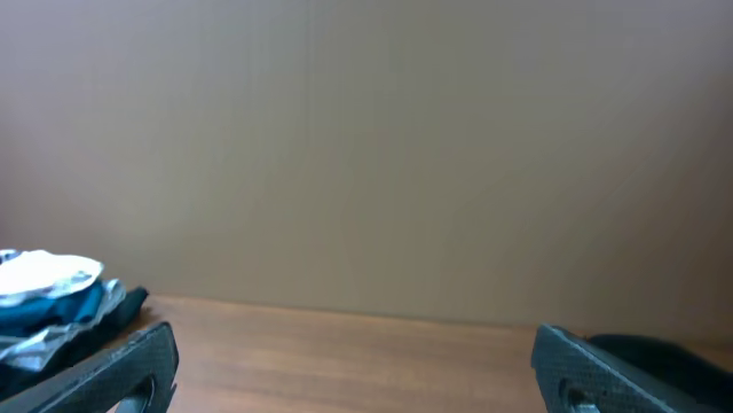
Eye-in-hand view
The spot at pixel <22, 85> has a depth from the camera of 684 mm.
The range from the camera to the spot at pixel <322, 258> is 657 mm.
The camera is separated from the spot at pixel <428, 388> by 475 mm.
